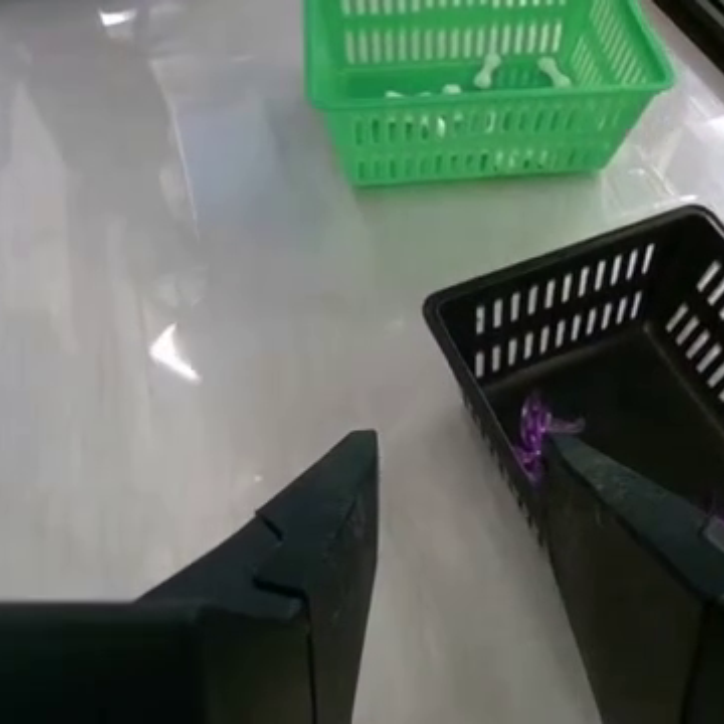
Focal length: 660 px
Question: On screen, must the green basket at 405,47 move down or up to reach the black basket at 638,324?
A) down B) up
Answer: A)

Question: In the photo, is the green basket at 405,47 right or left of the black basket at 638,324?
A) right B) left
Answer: B)

